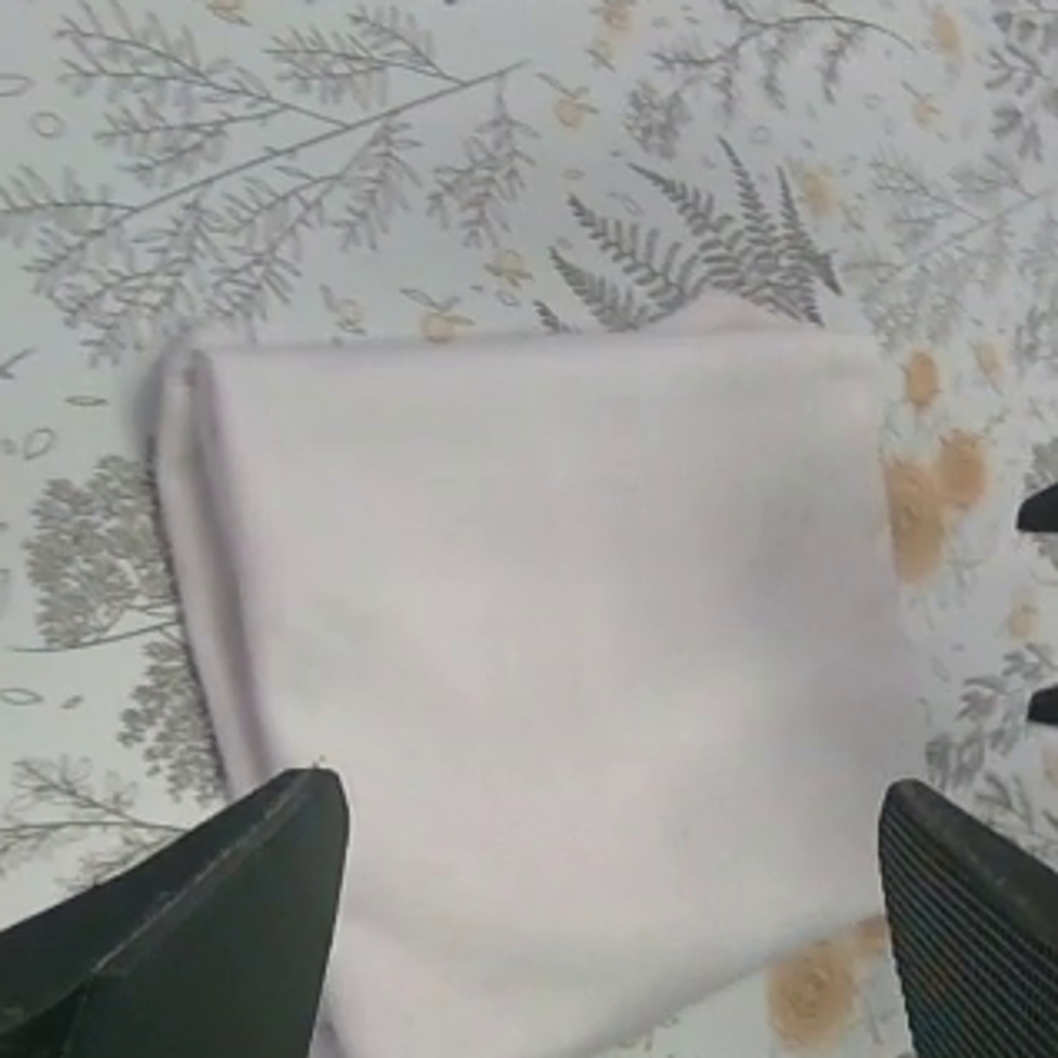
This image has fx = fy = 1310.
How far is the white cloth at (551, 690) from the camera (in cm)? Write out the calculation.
Real size ~ 20.0 cm
Endpoints: (508, 342), (596, 1048)
Size in the image = sqrt((596 - 508)**2 + (1048 - 342)**2) = 711 px
Depth = focal length * real size / size in the image = 1310 * 20.0 / 711 = 36.8 cm
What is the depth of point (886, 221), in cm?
48.3
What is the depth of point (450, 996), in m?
0.34
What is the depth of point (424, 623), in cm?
35.0
